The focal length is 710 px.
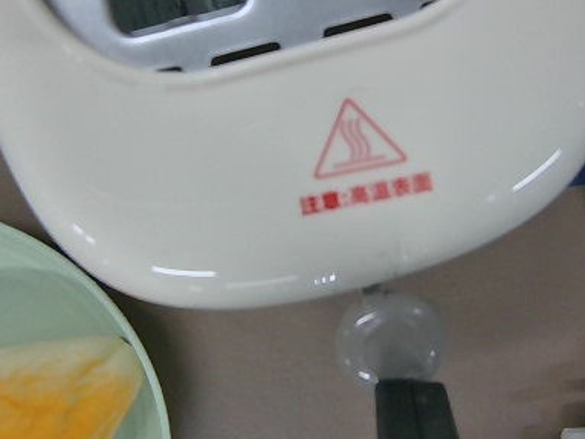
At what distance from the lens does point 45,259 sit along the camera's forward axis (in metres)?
0.29

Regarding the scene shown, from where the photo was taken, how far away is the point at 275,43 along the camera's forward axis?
133 mm

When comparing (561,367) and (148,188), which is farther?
(561,367)

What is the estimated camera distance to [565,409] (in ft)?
1.01

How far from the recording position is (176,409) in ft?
1.03

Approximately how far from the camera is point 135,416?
30.2cm

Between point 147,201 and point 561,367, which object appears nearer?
point 147,201

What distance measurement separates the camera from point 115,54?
0.440 feet

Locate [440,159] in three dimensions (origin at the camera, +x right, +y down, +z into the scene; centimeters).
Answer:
(2.8, -1.1, 13.1)

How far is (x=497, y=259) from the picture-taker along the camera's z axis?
0.969 ft

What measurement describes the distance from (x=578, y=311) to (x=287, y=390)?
0.13 meters

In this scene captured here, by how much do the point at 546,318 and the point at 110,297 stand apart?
18.4 cm

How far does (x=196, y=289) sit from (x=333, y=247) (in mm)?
28

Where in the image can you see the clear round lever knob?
(391, 341)

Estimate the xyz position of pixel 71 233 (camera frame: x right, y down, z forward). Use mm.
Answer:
(-42, 2, 140)

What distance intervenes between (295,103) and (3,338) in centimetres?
22.3

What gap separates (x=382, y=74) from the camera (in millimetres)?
128
